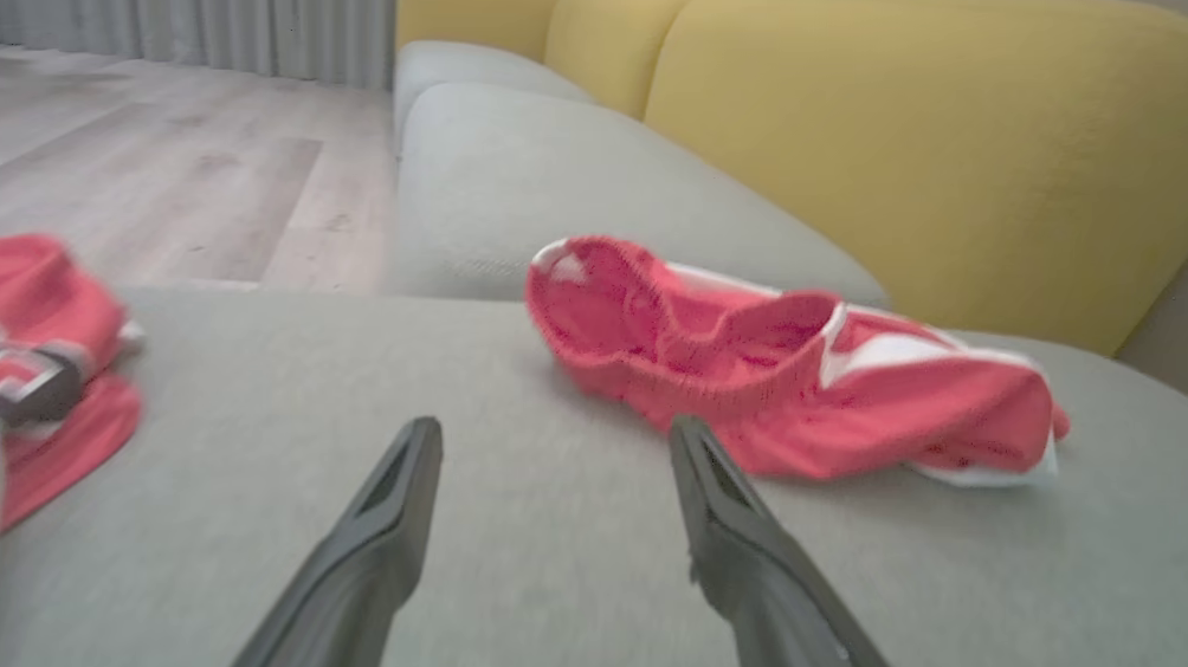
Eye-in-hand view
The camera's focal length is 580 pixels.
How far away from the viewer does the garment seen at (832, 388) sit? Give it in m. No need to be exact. Approx. 0.24 meters.
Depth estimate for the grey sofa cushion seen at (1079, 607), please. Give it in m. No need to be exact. Approx. 0.21 meters.
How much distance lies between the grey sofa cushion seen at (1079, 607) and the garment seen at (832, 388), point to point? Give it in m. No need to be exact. Approx. 0.12 meters.
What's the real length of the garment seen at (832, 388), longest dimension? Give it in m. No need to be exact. Approx. 0.22 meters.
